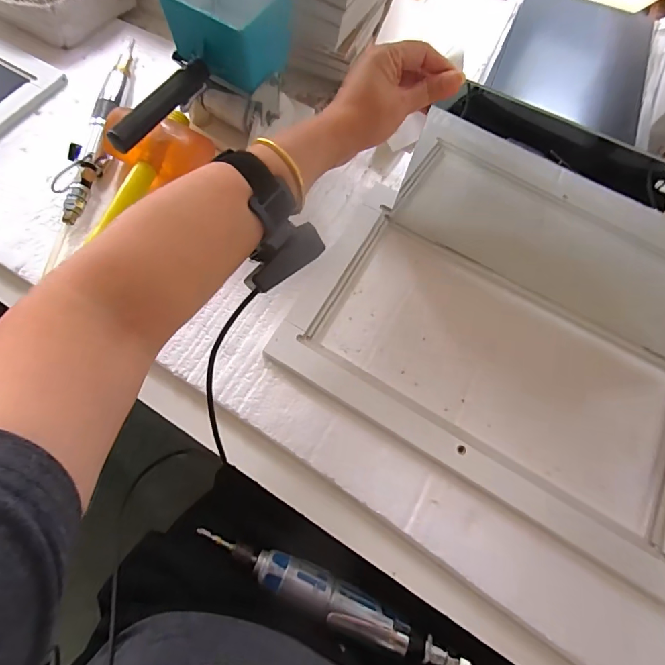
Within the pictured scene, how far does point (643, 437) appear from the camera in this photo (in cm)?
46.6

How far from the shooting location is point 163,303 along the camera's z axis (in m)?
0.25

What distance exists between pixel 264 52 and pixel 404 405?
38.7 cm

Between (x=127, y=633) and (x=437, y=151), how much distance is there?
660 mm

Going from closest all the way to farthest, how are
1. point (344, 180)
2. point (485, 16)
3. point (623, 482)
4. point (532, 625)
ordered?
point (532, 625) < point (623, 482) < point (344, 180) < point (485, 16)

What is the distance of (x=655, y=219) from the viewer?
645mm

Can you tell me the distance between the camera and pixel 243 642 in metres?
0.38

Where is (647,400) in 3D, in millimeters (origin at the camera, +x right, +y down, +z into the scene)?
(320, 66, 477)

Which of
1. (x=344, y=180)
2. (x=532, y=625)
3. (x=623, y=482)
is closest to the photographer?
(x=532, y=625)

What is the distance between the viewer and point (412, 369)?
1.524 ft

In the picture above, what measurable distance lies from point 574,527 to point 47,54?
86.9 cm

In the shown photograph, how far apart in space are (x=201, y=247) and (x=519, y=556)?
1.268 feet

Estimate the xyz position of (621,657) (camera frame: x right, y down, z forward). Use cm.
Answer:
(23.8, 26.8, 40.7)

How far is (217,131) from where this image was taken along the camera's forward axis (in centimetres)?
53.9

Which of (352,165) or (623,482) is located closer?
(623,482)

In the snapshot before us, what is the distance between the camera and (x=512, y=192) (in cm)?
59.9

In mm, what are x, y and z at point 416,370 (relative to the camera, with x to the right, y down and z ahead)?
(86, 37, 465)

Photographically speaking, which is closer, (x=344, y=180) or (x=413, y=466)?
(x=413, y=466)

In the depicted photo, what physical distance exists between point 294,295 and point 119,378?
0.845ft

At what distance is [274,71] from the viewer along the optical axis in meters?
0.45

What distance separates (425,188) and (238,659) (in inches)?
21.86

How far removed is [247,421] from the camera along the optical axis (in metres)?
0.42

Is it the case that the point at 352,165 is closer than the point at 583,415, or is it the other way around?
the point at 583,415
